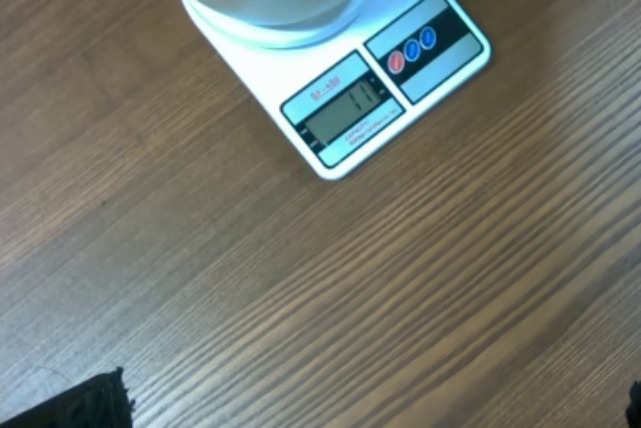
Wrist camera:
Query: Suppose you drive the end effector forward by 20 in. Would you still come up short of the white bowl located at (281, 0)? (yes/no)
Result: No.
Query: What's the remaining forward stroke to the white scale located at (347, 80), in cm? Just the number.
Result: 30
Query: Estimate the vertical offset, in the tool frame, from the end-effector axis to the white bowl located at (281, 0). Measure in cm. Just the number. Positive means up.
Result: 5
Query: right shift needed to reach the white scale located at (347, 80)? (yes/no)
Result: No.
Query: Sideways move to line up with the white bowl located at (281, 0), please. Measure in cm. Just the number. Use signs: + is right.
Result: -6
